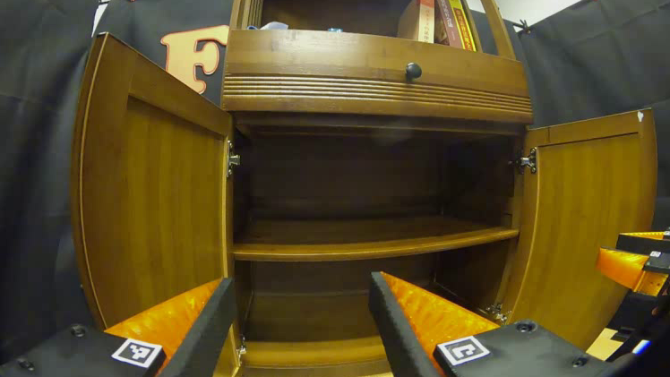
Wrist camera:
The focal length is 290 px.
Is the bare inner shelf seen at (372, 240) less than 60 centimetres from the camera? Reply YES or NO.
YES
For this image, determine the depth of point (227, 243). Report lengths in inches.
About 15.6 inches.
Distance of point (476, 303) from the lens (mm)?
The camera is 593 millimetres from point (476, 303).
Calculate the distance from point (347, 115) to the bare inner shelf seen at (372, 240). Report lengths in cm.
~24.8 centimetres
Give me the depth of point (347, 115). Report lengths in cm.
39.5 centimetres, roughly.
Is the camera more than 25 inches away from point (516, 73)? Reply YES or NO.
NO
